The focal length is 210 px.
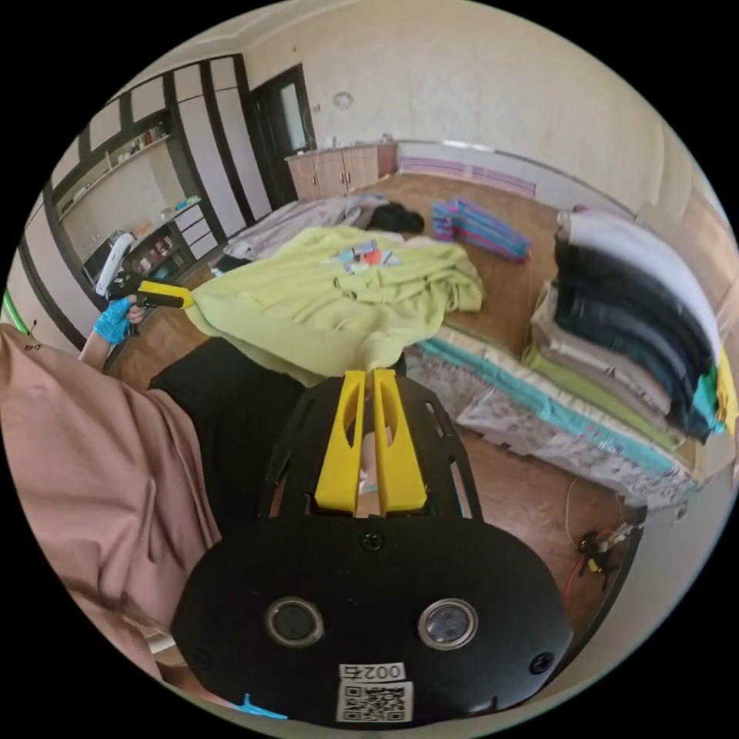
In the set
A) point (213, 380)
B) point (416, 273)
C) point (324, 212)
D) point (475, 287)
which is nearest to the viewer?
point (213, 380)

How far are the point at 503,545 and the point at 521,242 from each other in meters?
0.946

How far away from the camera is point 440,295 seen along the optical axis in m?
0.525

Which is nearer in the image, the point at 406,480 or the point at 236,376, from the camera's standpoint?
the point at 406,480

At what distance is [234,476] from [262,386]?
0.592ft

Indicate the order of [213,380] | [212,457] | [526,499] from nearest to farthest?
[212,457]
[213,380]
[526,499]

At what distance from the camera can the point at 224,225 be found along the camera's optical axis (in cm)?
264.2

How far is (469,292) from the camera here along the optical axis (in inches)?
19.64

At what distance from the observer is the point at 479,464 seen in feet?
3.152

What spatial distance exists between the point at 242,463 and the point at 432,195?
1975mm

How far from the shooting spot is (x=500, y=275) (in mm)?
676

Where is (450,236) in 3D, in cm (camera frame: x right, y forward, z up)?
(33.7, 78.0, 58.1)

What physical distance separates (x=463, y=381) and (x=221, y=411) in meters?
0.618

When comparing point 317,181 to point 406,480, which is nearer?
point 406,480

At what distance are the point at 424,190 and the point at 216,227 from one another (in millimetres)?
3368

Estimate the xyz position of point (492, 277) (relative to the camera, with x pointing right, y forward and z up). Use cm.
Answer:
(43.6, 66.5, 34.4)

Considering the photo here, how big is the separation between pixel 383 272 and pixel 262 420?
1.711 ft

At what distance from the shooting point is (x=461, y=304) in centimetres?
51.0

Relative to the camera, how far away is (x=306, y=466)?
68 millimetres

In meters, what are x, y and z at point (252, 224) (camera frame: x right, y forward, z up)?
(-2.205, 3.043, 2.723)

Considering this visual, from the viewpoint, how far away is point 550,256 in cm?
77.4

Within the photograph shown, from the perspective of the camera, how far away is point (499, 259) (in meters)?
0.740

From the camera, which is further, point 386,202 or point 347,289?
point 386,202
